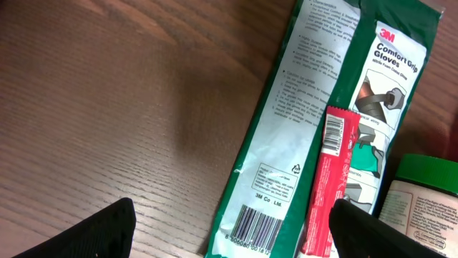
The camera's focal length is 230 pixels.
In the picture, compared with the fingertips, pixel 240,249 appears lower.
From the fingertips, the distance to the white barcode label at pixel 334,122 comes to 5 inches.
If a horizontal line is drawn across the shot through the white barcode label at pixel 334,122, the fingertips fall below it.
